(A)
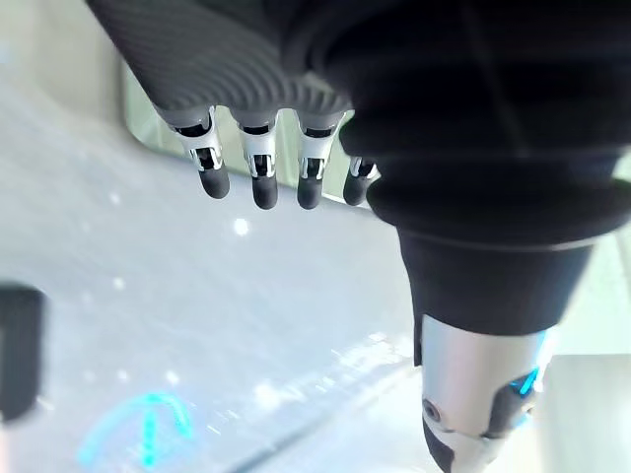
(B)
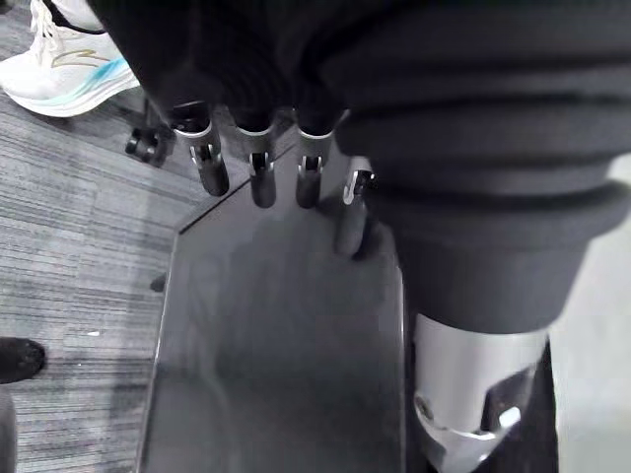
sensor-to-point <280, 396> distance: 17.5 cm
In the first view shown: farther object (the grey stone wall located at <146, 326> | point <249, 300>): point <249, 300>
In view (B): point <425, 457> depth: 9.1 cm
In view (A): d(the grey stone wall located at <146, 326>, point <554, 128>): 13.6 cm
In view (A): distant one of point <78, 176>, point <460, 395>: point <78, 176>
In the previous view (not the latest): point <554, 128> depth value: 4.4 cm
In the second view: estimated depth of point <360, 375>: 12.9 cm
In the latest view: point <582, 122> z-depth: 3.7 cm
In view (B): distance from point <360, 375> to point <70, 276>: 57.4 cm
